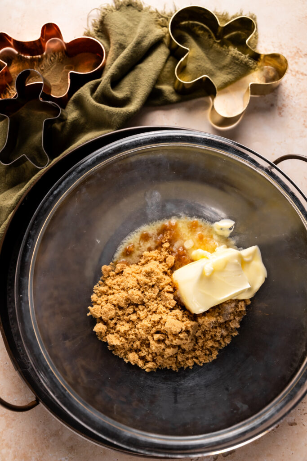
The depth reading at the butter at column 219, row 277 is 13.6 in.
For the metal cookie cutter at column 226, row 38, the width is 3.3 in.
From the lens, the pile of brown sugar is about 13.5 in away.
